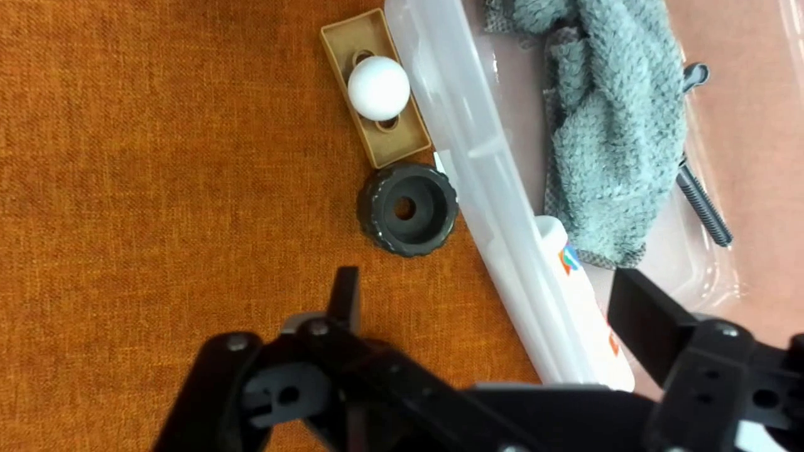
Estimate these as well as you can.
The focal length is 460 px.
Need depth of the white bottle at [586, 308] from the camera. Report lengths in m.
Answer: 0.278
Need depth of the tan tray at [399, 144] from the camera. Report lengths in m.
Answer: 0.303
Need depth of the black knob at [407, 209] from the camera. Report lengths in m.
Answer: 0.306
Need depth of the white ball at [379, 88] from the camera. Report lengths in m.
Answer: 0.262
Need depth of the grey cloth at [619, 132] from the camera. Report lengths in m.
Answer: 0.294
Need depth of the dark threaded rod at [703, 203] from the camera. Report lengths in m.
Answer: 0.354
